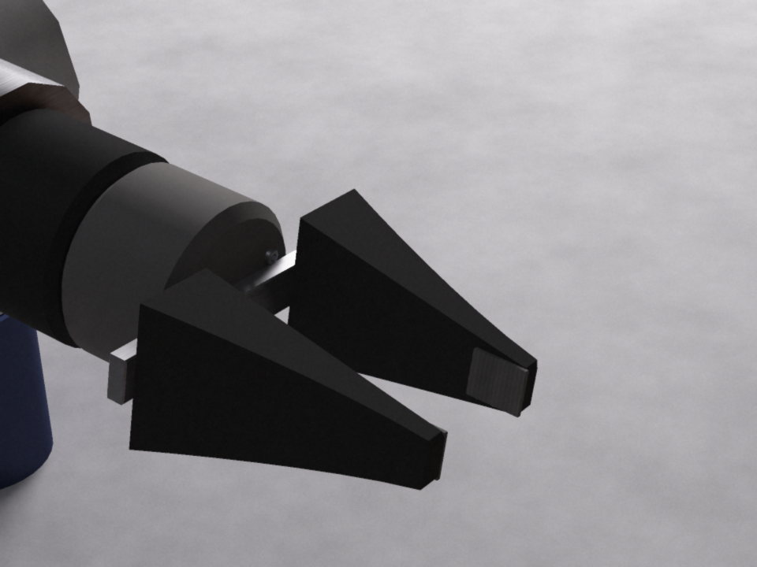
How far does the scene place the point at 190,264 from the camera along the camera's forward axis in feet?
1.722

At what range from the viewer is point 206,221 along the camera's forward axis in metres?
0.529

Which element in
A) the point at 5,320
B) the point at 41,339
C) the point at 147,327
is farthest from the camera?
the point at 41,339

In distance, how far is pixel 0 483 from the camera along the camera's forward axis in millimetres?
841

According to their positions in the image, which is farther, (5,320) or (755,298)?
(755,298)

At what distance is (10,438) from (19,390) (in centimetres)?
2.2

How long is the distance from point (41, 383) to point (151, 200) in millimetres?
330

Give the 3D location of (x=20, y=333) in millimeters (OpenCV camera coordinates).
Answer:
(-153, 21, 821)

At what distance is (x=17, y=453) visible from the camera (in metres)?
0.841

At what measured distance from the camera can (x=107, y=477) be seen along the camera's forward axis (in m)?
0.848

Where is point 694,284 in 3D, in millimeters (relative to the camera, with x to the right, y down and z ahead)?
(160, 1, 971)

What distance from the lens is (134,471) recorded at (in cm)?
85.1

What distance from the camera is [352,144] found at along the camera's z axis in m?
1.122

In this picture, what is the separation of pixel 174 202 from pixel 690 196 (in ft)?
1.853

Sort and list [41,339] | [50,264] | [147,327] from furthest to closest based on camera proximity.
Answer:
[41,339]
[50,264]
[147,327]

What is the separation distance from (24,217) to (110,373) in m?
0.064

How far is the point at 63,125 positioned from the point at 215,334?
10.4 cm

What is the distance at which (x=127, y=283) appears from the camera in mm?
528

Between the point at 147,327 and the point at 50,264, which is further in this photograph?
the point at 50,264

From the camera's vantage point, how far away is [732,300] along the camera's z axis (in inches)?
37.67

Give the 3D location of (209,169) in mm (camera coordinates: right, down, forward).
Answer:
(-97, -65, 1101)
